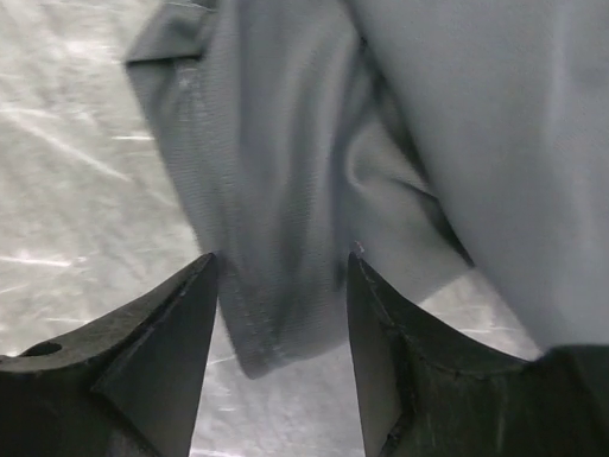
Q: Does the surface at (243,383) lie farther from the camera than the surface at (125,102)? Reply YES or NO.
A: YES
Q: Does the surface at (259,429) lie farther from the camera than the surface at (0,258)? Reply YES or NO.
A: YES
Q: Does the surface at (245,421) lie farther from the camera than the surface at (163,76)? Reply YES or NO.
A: YES
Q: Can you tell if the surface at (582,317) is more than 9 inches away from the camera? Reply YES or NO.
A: NO
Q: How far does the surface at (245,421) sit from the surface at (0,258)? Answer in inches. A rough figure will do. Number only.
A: 5
